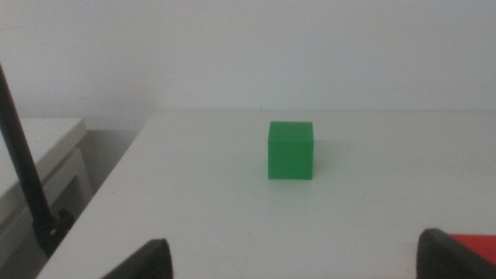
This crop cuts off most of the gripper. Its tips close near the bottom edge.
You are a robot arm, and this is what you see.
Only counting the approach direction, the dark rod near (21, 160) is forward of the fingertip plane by 29 cm.
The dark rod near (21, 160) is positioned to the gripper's left.
